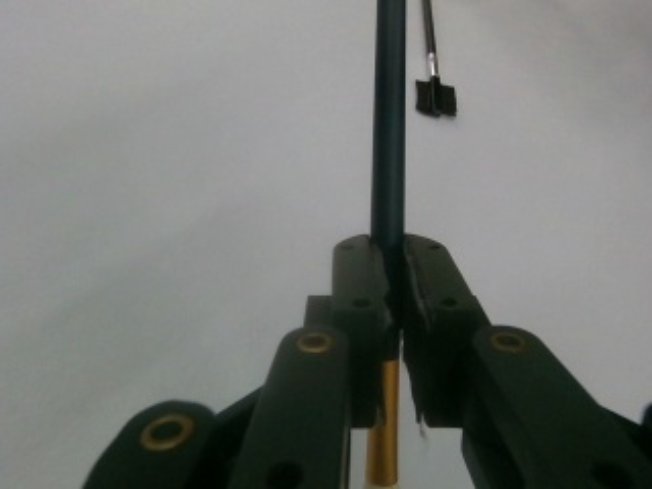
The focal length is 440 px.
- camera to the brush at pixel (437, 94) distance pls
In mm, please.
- I'd say 260 millimeters.
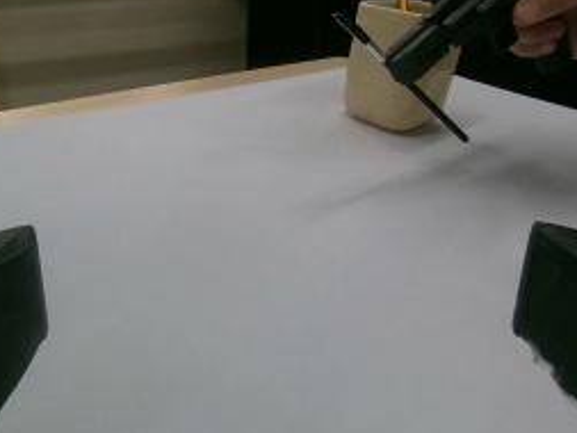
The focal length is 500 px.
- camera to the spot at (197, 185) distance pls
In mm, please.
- I'd say 364 millimeters.
